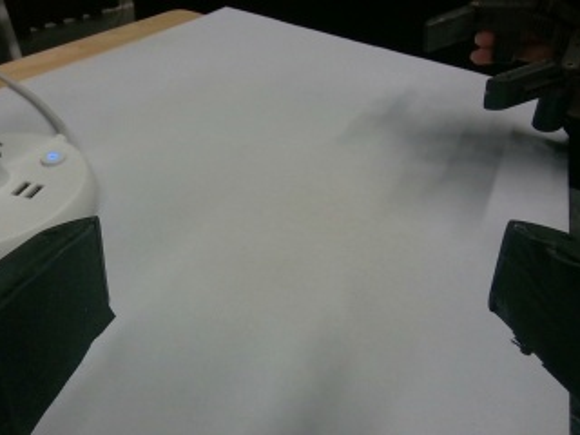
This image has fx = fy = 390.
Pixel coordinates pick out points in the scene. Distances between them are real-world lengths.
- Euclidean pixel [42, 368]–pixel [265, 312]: 15.6 centimeters
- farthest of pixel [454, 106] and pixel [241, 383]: pixel [454, 106]
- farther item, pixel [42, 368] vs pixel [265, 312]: pixel [265, 312]
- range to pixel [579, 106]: 35.7 centimeters
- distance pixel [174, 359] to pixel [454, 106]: 40.3 centimeters
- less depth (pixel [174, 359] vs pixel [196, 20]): pixel [174, 359]
